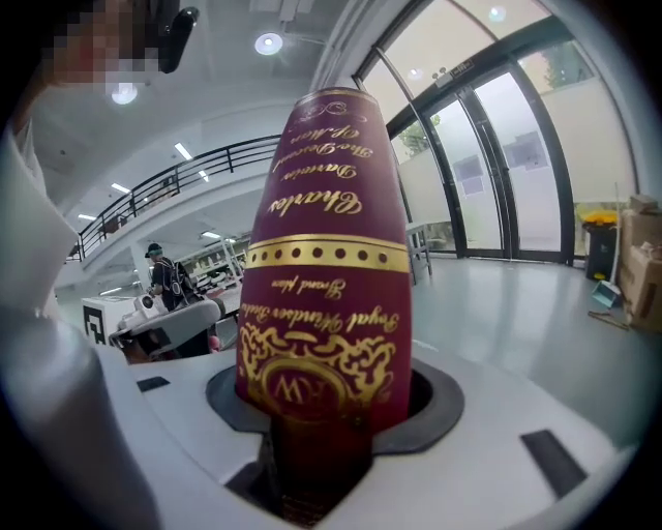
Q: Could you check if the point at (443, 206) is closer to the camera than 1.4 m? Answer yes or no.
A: no
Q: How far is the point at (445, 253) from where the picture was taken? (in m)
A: approximately 2.552 m
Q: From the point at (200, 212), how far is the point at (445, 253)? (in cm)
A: approximately 521.0 cm
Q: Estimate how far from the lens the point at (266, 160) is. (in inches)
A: approximately 126.9 in
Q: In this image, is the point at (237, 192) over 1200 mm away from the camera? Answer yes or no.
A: yes
